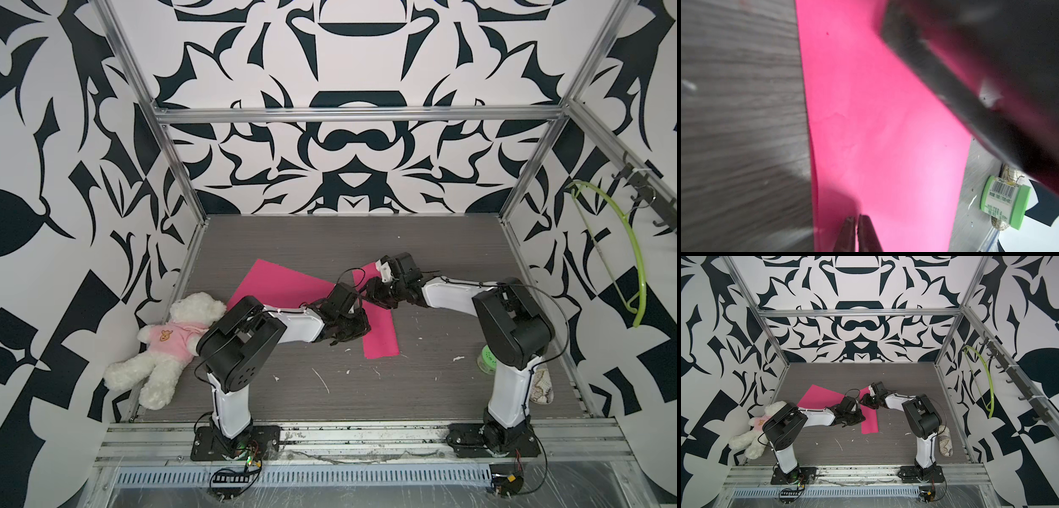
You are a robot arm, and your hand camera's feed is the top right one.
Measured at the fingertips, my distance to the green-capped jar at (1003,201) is 31.7 cm.
